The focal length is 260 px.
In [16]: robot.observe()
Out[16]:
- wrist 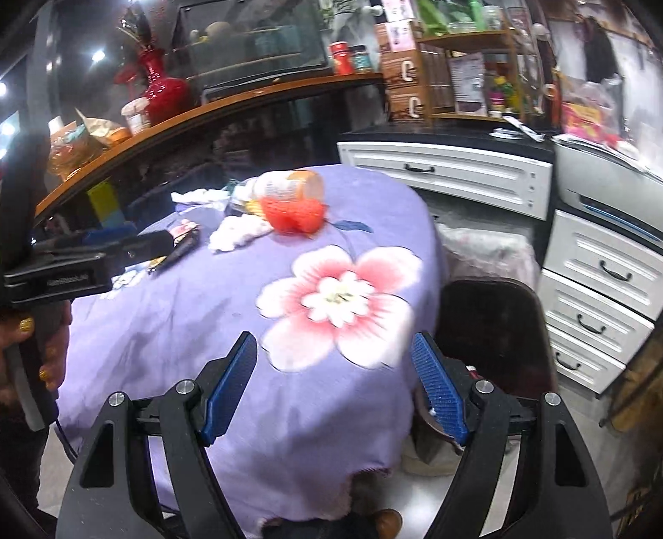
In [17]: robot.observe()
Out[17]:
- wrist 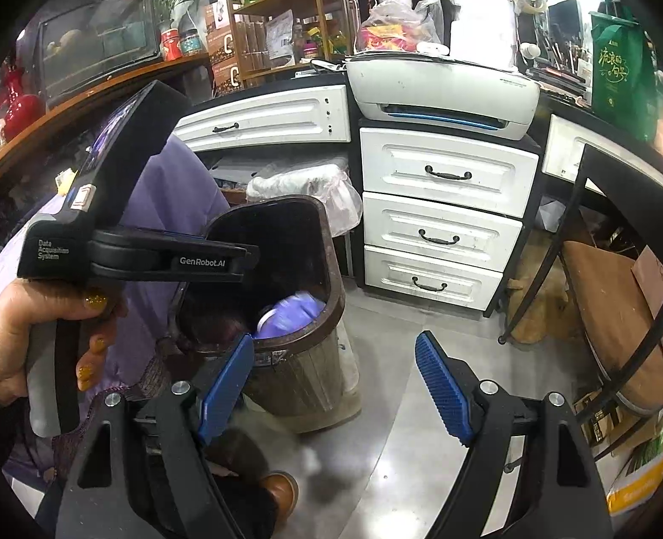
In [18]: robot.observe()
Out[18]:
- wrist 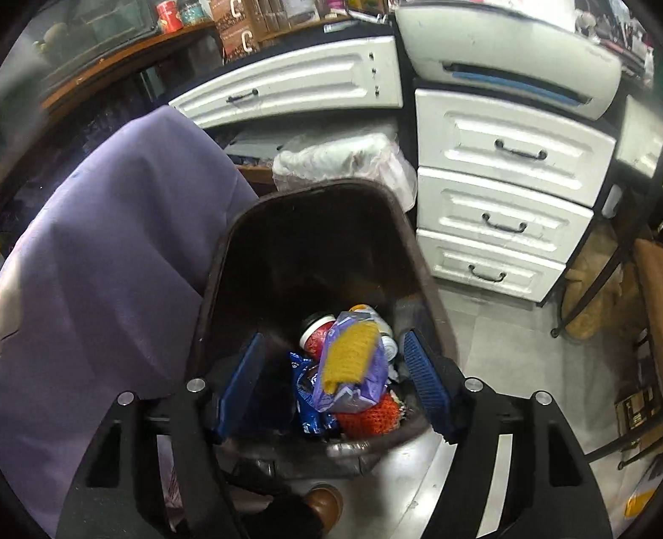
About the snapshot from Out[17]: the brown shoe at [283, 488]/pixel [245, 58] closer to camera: The brown shoe at [283, 488]
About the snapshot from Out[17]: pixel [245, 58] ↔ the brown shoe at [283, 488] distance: 136.5 cm
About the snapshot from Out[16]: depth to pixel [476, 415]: 6.2 cm
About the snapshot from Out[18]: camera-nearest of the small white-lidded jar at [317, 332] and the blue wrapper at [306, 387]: The blue wrapper
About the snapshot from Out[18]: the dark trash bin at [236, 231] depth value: 29.9 cm
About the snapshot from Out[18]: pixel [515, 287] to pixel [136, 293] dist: 78.9 cm
